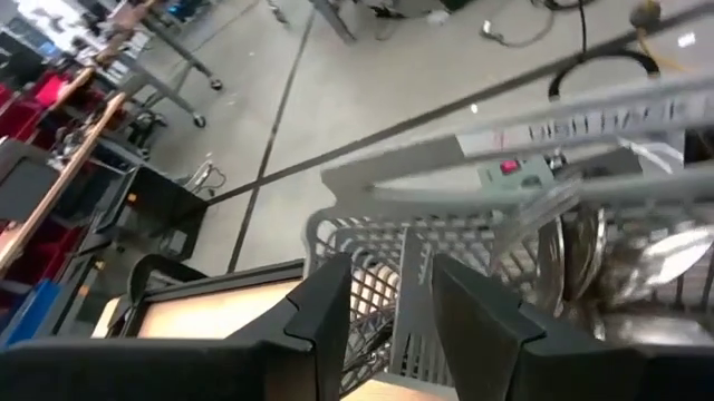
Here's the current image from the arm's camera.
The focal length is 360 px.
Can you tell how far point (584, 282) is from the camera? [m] 0.142
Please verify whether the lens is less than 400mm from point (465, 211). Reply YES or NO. YES.
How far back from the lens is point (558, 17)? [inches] 61.8
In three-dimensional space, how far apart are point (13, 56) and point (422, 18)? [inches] 156.5
